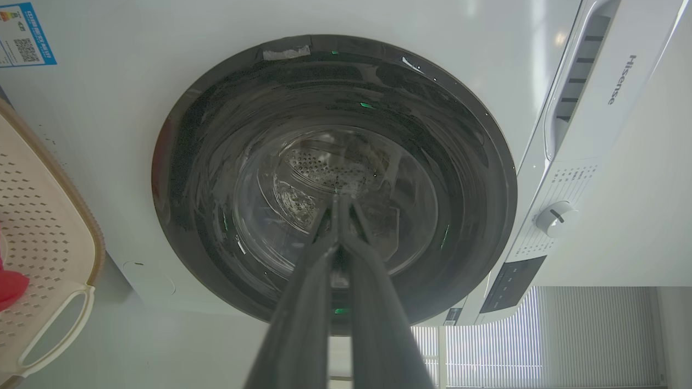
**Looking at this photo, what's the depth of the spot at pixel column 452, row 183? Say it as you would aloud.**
three hundred forty-one millimetres

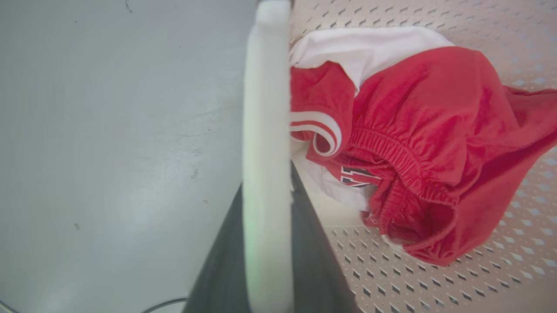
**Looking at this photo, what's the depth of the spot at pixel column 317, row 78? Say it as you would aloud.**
one hundred seventy-eight millimetres

